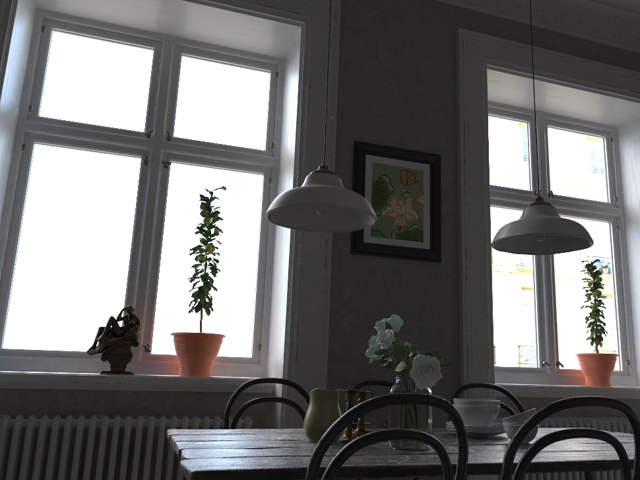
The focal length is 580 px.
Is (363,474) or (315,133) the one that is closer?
(363,474)

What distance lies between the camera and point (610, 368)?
11.7ft

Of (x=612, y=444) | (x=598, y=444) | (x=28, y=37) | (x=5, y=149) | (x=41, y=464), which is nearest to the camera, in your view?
(x=612, y=444)

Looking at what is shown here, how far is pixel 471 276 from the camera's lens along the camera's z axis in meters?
3.15

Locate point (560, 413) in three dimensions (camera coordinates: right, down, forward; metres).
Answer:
(1.44, 1.04, 3.43)

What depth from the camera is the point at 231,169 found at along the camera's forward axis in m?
3.33

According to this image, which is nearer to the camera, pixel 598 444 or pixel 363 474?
pixel 363 474

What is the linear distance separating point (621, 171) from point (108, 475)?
3.77m

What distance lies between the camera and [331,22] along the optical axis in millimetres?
3205

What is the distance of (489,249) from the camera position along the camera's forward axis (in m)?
3.23

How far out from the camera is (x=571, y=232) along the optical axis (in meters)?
2.07

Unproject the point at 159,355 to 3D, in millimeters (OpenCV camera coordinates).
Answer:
(-815, 587, 3017)

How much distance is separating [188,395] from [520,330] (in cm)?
597

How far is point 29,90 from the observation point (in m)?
3.06

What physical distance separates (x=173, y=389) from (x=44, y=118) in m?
1.54

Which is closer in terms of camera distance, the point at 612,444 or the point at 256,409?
the point at 612,444

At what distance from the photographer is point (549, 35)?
146 inches

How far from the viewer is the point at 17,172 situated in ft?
9.75

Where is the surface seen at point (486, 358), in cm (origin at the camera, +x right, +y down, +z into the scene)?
(89, 63, 308)

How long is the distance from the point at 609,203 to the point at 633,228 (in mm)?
241

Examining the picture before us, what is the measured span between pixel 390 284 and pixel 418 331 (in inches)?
11.2

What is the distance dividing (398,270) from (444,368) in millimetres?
566

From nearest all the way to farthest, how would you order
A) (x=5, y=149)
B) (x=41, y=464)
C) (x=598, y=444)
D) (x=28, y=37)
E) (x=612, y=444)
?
1. (x=612, y=444)
2. (x=598, y=444)
3. (x=41, y=464)
4. (x=5, y=149)
5. (x=28, y=37)
